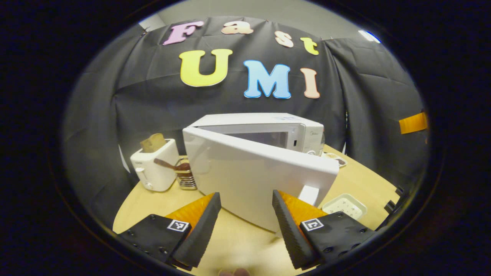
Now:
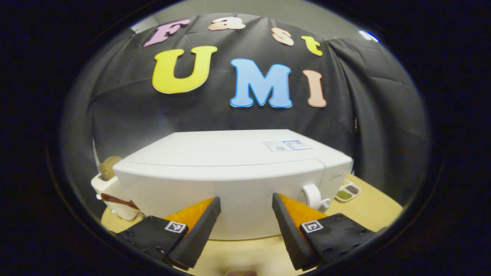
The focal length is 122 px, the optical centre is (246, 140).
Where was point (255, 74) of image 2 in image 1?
[262, 73]
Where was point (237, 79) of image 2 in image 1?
[249, 76]
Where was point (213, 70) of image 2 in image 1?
[230, 69]
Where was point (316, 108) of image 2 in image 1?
[311, 99]
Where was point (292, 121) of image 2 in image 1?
[291, 109]
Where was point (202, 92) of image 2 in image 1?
[221, 86]
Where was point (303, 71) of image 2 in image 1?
[301, 69]
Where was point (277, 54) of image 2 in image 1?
[280, 55]
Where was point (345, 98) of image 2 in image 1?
[336, 91]
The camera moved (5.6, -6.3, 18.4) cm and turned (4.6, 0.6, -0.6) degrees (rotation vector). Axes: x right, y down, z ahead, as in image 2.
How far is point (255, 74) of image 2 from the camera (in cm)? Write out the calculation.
Match in image 1: (262, 73)
Lens distortion: too large to triangulate
Depth ≈ 53.7 cm
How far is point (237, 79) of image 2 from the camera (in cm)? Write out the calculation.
Match in image 1: (249, 76)
Lens distortion: too large to triangulate
Depth ≈ 51.8 cm
